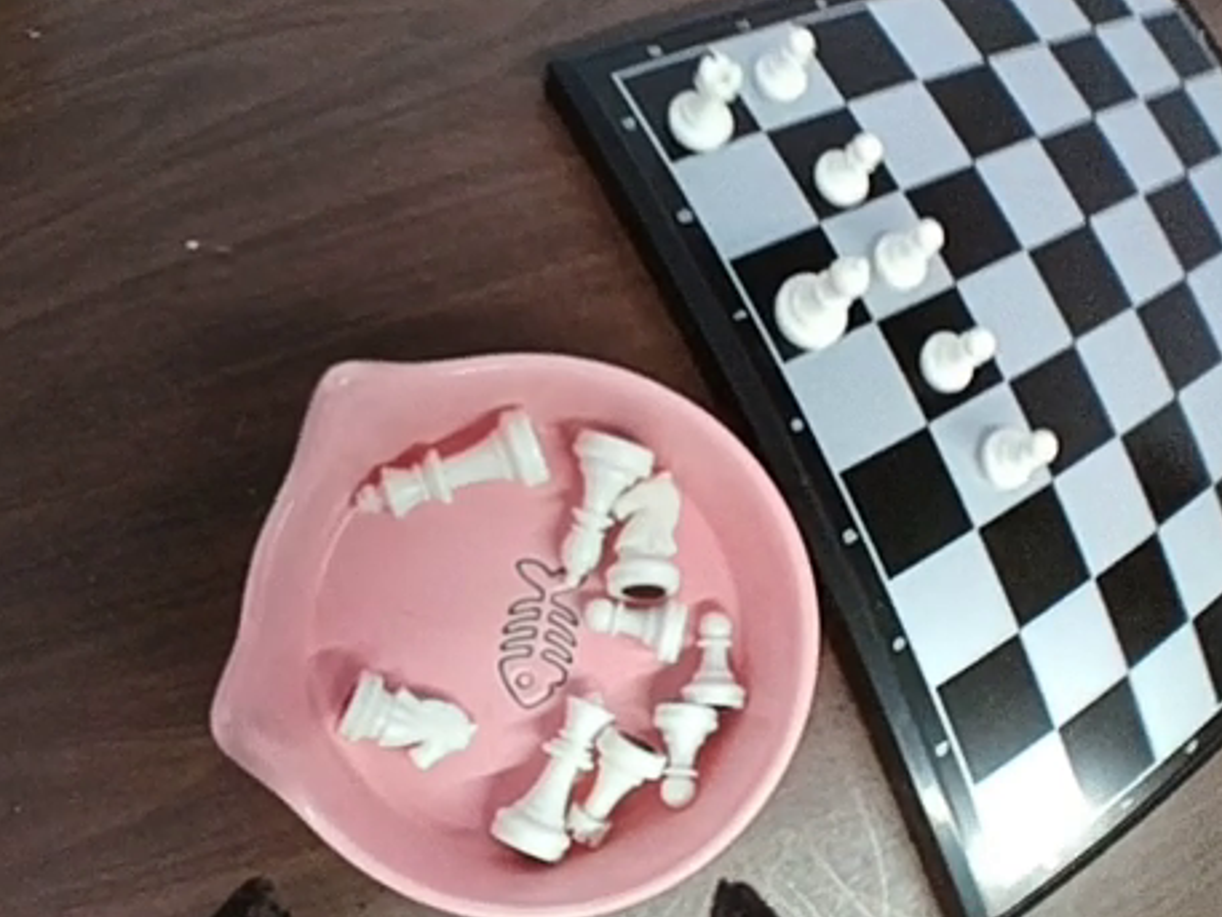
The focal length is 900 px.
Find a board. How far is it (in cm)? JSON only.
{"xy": [1057, 642], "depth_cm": 21.3}
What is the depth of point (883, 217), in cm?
23.5
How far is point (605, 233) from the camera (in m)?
0.248
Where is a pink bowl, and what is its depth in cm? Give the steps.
Location: (421, 597)
Opposite edges: (256, 548), (802, 729)
Size in pixels = √((802 − 256)² + (729 − 548)²) = 575 px
Real size ≈ 12.7 cm
Distance = focal length × real size ÷ size in pixels = 900 × 12.7 ÷ 575 = 19.9 cm
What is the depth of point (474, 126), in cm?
25.3
